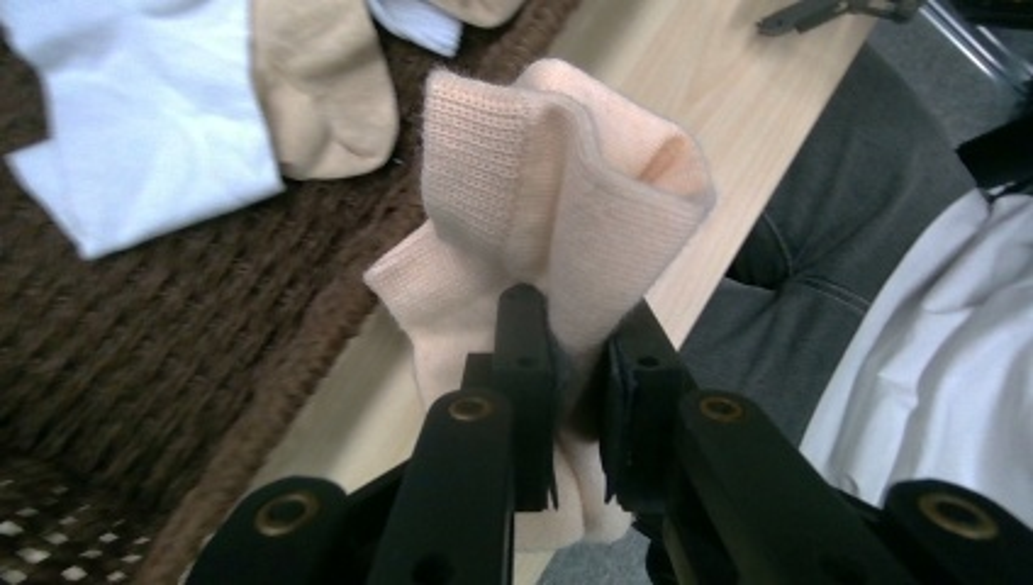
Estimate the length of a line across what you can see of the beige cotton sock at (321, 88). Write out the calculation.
True size ≈ 5.7 cm
Edges: (257, 88), (393, 88)
Size in pixels = 393 − 257 = 136 px
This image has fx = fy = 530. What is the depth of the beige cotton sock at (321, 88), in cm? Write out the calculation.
Distance from the camera = focal length × true size ÷ size in pixels = 530 × 5.7 ÷ 136 = 22.2 cm
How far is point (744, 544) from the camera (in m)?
0.05
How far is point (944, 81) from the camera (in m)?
1.24
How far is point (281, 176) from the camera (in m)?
0.24
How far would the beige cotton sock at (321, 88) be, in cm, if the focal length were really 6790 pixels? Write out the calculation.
Distance from the camera = focal length × true size ÷ size in pixels = 6790 × 5.7 ÷ 136 = 284.6 cm
